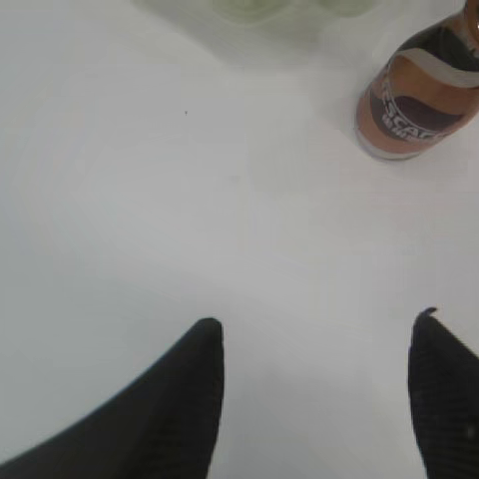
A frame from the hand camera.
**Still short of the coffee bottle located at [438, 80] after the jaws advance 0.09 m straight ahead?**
Yes

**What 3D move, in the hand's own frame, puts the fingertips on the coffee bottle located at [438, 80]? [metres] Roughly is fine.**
0.06 m to the right, 0.05 m up, 0.15 m forward

